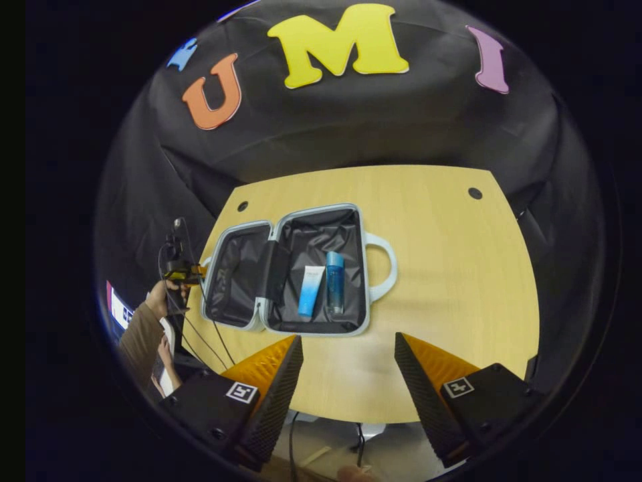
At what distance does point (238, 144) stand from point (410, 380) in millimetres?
902

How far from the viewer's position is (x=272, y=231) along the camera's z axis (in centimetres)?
52.7

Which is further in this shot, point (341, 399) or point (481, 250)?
point (481, 250)

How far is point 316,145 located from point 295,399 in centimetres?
85.7

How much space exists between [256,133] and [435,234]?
28.09 inches

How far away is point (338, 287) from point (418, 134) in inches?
23.23

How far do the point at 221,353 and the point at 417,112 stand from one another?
989 millimetres

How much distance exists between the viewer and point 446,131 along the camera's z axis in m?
0.497

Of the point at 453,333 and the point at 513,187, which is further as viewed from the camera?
the point at 513,187

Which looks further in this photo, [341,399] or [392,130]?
[392,130]

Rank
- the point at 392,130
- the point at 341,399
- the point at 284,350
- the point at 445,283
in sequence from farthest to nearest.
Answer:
the point at 392,130, the point at 445,283, the point at 341,399, the point at 284,350

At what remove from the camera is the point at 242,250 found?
0.593m

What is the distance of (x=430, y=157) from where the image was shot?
614mm

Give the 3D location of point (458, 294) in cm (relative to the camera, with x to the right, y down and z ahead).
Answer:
(29.5, 13.2, 36.9)

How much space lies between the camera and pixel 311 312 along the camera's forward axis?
1.381 ft

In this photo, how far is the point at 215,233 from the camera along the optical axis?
2.496 ft

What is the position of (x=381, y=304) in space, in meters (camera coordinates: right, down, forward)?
(0.127, 0.154, 0.416)

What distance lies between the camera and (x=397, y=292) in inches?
16.50

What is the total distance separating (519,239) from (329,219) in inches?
21.32

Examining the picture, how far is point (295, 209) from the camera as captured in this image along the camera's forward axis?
67.7 cm

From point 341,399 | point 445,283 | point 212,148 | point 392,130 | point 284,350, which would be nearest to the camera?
point 284,350

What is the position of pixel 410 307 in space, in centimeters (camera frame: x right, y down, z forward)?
(18.6, 16.0, 39.0)

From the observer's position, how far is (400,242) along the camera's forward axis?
1.608ft
